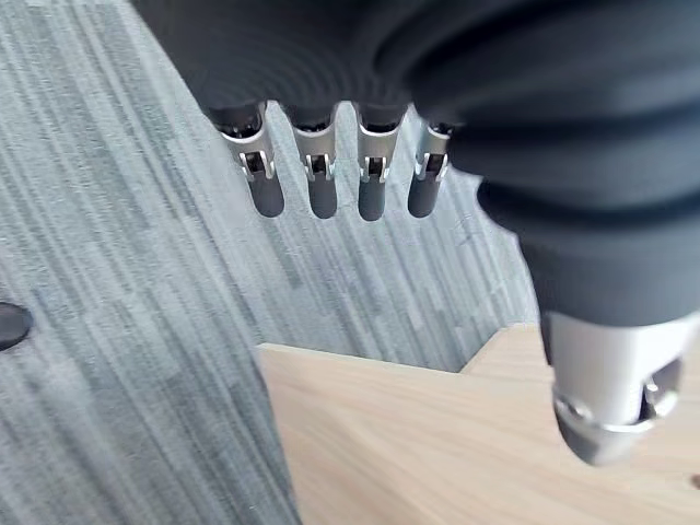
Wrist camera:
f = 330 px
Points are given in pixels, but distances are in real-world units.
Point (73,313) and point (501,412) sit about 594 mm from each other.
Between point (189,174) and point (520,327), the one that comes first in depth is point (189,174).
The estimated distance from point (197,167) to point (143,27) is 263 mm.
